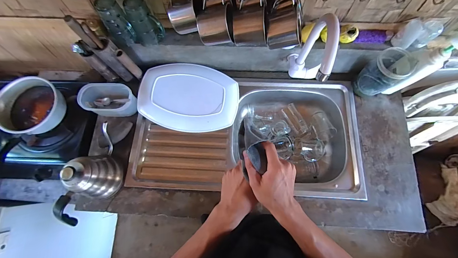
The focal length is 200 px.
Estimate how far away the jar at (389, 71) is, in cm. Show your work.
Edge pixels: (358, 95), (408, 52)
True span ≈ 21.1 cm
Span in the image = √((408 − 358)² + (95 − 52)²) = 66 px
Distance from the camera = focal length × true span ÷ span in the image = 200 × 21.1 ÷ 66 = 63.9 cm
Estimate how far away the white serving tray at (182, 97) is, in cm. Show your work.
Edge pixels: (137, 98), (239, 98)
True span ≈ 35.8 cm
Span in the image = 239 − 137 = 102 px
Distance from the camera = focal length × true span ÷ span in the image = 200 × 35.8 ÷ 102 = 70.2 cm
